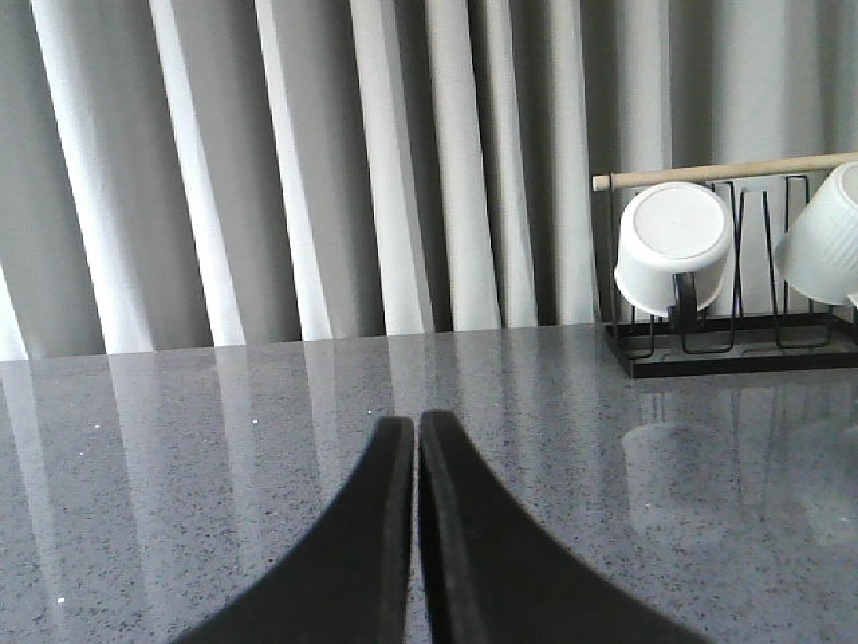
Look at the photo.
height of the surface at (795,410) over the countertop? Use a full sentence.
Measured up from the countertop, the surface at (795,410) is at 0.0 inches.

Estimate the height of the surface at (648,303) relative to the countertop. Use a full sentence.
Relative to the countertop, the height of the surface at (648,303) is 2.6 inches.

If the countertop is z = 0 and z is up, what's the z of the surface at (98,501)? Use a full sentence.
Relative to the countertop, the height of the surface at (98,501) is 0.0 inches.

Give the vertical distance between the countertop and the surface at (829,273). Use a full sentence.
Relative to the countertop, the height of the surface at (829,273) is 3.4 inches.

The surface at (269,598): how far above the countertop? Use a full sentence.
The surface at (269,598) is 6.8 inches above the countertop.

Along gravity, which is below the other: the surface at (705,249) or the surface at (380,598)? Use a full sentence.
The one that's lower is the surface at (705,249).

